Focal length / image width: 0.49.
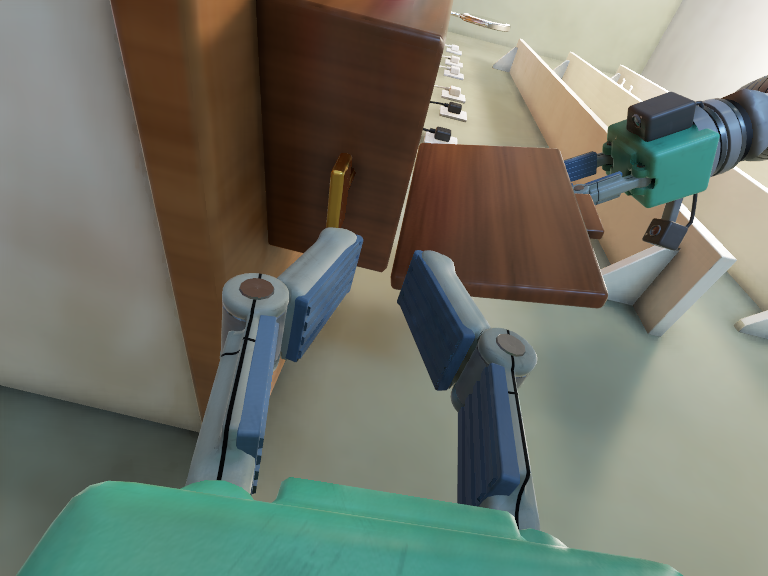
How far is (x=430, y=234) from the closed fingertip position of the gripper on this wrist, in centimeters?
15.0

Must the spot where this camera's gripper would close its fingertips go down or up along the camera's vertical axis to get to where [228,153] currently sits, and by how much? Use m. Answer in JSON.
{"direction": "up", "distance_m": 0.054}

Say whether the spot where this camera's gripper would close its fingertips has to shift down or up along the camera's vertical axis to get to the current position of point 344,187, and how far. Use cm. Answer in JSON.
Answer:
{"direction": "up", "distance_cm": 4.2}

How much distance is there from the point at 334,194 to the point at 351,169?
0.100ft

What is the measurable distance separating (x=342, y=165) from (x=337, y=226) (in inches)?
1.13

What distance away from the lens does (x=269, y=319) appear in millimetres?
84

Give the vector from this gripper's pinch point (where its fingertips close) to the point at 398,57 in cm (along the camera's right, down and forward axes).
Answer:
(0.7, -9.0, 2.6)

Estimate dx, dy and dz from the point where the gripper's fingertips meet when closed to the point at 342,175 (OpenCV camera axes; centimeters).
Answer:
(-1.6, -4.5, 3.1)

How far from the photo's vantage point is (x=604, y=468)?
0.374 metres

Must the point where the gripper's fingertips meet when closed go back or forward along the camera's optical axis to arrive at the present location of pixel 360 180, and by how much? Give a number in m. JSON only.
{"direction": "forward", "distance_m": 0.068}

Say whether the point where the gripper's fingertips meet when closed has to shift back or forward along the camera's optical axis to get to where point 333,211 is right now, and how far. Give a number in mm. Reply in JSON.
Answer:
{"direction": "forward", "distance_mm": 44}

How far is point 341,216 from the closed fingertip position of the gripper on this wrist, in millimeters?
64

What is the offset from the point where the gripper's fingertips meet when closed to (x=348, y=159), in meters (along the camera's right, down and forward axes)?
(-0.014, -0.054, 0.039)

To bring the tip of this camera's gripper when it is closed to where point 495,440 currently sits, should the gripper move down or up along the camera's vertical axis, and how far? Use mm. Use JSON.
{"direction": "down", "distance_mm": 31}

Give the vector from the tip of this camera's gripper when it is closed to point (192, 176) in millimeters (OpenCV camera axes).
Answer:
(-72, -41, 20)

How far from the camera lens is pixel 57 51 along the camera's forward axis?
14.5 cm

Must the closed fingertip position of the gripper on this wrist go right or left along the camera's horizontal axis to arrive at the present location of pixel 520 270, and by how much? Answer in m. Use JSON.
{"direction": "right", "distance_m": 0.086}

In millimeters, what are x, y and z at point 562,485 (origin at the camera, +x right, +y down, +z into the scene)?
(163, 181, 353)

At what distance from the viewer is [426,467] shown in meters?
0.340

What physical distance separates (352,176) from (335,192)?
2.7cm
